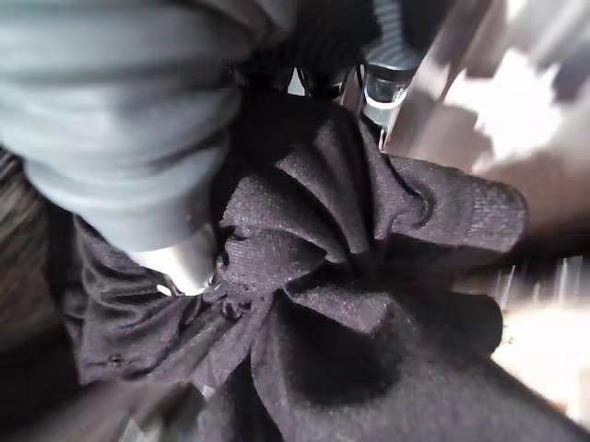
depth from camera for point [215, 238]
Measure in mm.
73 mm
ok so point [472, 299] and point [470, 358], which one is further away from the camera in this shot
point [472, 299]
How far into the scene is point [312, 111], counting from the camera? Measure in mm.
82 mm
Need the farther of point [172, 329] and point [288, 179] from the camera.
point [172, 329]
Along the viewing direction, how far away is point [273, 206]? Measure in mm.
67 mm
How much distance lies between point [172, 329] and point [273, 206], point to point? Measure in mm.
67 mm
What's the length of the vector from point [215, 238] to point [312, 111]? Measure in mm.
45 mm
